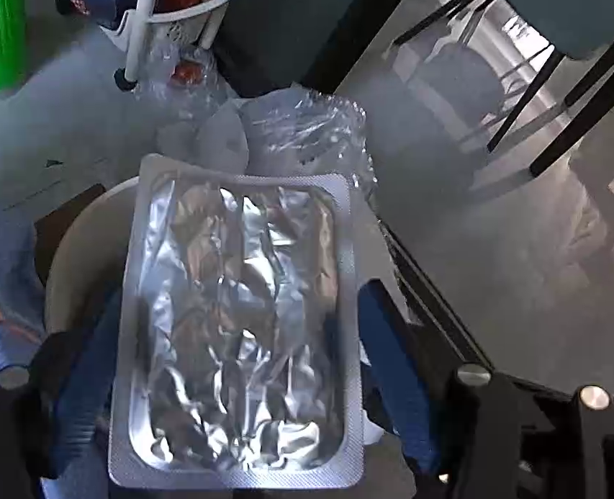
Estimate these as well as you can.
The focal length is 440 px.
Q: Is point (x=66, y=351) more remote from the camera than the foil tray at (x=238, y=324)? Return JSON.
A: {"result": false}
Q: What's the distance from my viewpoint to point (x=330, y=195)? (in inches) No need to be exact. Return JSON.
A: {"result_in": 6}
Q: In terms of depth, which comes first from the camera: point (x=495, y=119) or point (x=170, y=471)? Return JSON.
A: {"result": "point (x=170, y=471)"}
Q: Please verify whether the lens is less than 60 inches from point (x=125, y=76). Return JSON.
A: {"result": true}
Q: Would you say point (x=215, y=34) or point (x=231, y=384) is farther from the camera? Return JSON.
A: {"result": "point (x=215, y=34)"}
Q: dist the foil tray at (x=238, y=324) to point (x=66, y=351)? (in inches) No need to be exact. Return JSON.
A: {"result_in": 2}
